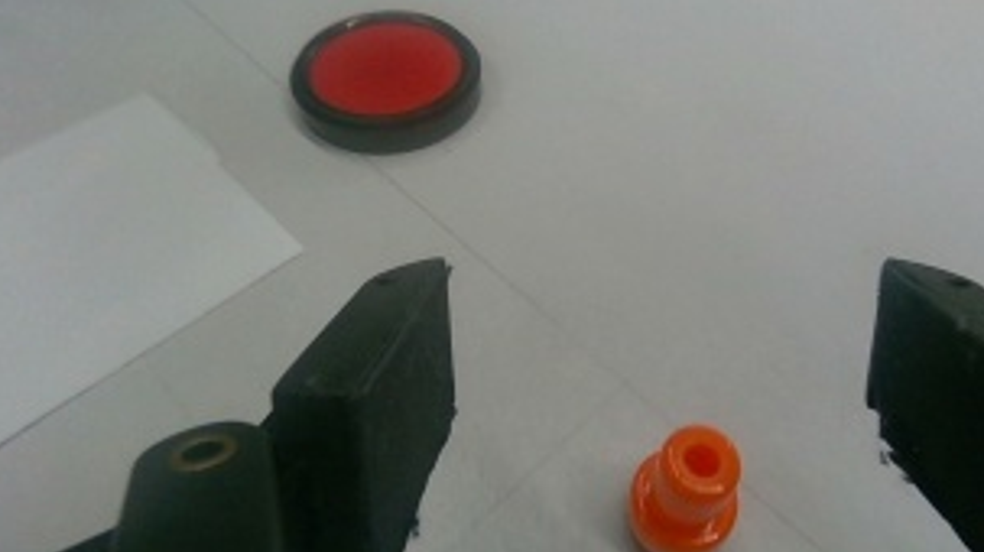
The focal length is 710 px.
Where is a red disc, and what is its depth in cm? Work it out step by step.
Position in the image: (388, 66)
Edge pixels: (310, 68), (462, 68)
Size in the image = 462 - 310 = 152 px
True size ≈ 5.5 cm
Depth = focal length · true size / size in the image = 710 · 5.5 / 152 = 25.7 cm
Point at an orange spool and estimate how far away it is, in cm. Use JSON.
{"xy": [683, 488], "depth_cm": 14.8}
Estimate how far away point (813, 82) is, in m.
0.286
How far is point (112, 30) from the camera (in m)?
0.282
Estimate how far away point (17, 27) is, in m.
0.280
